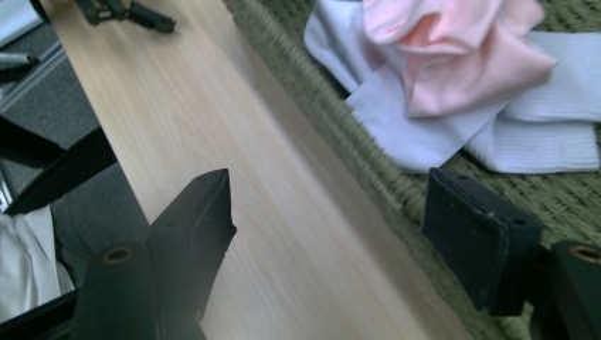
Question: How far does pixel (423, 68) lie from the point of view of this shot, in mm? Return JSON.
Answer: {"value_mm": 207}

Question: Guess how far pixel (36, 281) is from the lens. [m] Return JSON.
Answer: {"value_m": 0.329}

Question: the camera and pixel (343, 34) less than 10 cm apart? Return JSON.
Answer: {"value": false}

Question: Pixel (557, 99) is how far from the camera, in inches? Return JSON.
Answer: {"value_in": 8.0}

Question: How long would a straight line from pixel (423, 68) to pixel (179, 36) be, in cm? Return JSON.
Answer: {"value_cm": 23.5}

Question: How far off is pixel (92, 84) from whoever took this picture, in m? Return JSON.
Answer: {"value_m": 0.319}

